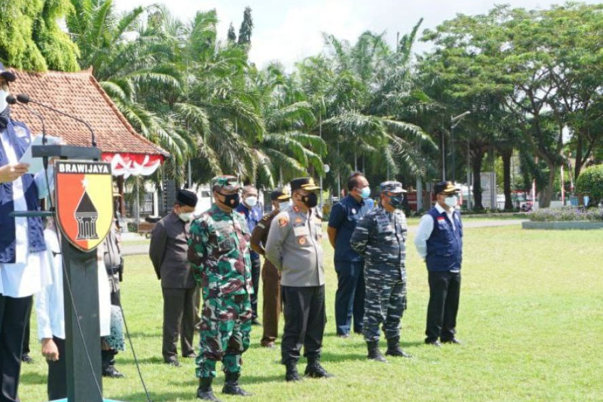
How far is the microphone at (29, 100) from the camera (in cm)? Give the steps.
Edge pixels: (10, 94), (96, 140)
True size across the view ≈ 42.5 cm
Size in pixels = √((96 − 10)² + (140 − 94)²) = 98 px
Focal length ≈ 830 px
Depth = focal length × true size / size in pixels = 830 × 42.5 / 98 = 359.9 cm
